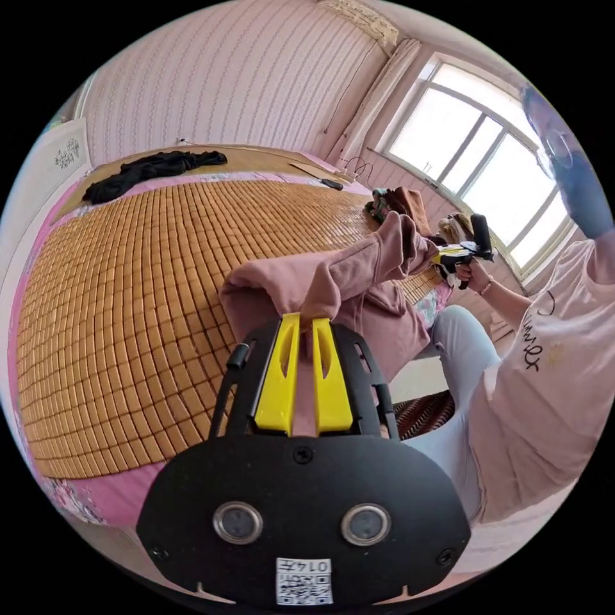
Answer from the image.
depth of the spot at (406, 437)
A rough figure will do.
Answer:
16 in.
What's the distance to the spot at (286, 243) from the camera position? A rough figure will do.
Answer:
20 in.
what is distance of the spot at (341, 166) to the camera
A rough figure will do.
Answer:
67 in.
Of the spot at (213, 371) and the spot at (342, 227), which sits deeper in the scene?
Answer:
The spot at (342, 227).
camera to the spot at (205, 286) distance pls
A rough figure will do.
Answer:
13 in.
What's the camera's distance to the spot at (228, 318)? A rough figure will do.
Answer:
12 in.
